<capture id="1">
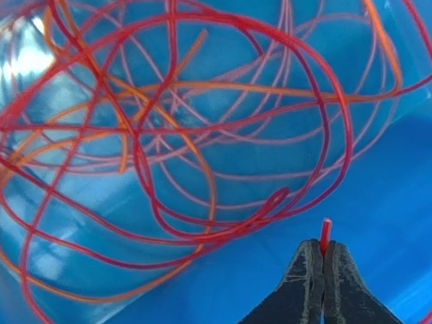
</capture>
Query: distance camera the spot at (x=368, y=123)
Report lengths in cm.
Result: 26
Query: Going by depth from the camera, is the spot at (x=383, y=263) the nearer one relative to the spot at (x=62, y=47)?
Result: yes
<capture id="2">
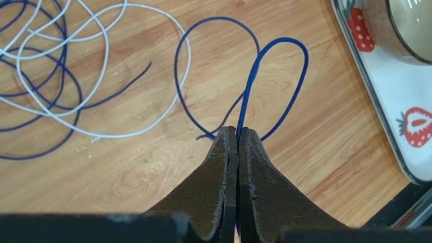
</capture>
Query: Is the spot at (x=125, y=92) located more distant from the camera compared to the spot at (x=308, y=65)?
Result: no
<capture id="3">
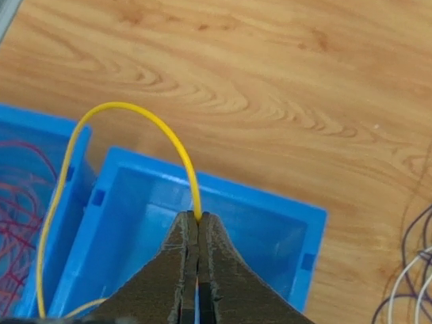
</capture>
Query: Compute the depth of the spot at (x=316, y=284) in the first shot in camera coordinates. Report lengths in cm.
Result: 11
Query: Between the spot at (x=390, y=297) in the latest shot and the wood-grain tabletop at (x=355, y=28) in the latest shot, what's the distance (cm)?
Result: 25
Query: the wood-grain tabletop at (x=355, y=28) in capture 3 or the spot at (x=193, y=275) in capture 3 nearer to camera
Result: spot at (x=193, y=275) in capture 3
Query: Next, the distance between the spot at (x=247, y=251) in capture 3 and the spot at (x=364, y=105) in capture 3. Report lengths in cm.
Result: 17
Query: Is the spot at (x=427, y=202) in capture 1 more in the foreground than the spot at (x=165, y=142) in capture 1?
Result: yes
